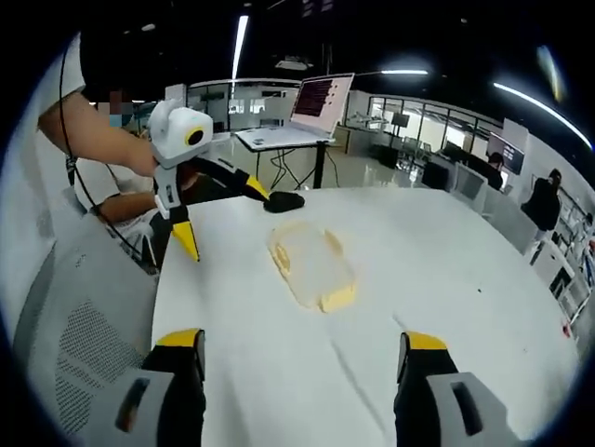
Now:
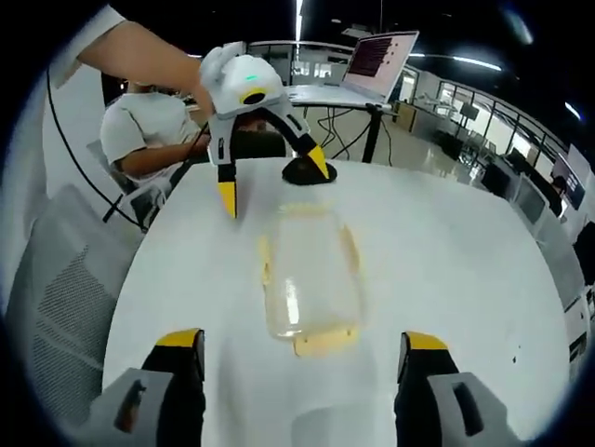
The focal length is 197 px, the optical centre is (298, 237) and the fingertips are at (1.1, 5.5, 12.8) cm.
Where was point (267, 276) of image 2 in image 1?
[287, 270]
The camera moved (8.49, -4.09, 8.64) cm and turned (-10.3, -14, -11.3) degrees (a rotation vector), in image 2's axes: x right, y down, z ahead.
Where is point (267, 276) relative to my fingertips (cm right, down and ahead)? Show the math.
Same point in image 1: (287, 270)
Lens distortion: small
With the camera's turn undone = (287, 270) rotated by (10.3, 14, 11.3) degrees = (332, 237)
Parallax in x = 332 − 267 = 65 px
Pixels from centre = 332 − 298 = 34 px
Depth = (focal length × move right − pixels from centre × move ahead) ÷ parallax = (197 × 8.49 − 34 × 8.64) ÷ 65 = (1672.53 − 293.76) ÷ 65 = 1378.77 ÷ 65 = 21.2 cm
Right of the camera = (x − centre x) × depth ÷ focal length = (267 − 298) × 21.2 ÷ 197 = -3.3 cm
Down from the camera = (y − centre y) × depth ÷ focal length = (276 − 237) × 21.2 ÷ 197 = 4.2 cm
From the fingertips = (right, down, depth) − fingertips = (-3.3, 4.2, 21.2) − (1.1, 5.5, 12.8) = (-4.4, -1.3, 8.4) cm
Between the fingers? no
